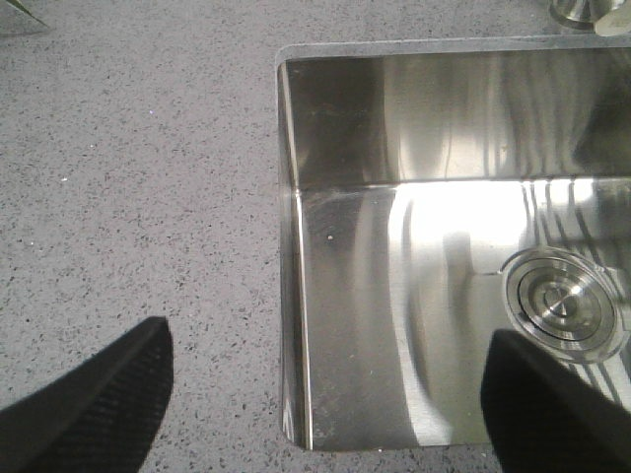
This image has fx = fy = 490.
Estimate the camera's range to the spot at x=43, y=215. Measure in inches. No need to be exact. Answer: That's 13 in.
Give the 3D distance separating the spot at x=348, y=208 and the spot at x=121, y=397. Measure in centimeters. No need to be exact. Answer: That's roughly 50 cm.
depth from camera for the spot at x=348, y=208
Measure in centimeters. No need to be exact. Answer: Roughly 58 cm.
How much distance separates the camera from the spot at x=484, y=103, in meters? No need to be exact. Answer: Estimated at 0.51 m.
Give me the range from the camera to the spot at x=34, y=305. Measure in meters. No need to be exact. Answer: Maybe 0.30 m.
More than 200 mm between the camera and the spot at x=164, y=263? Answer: Yep
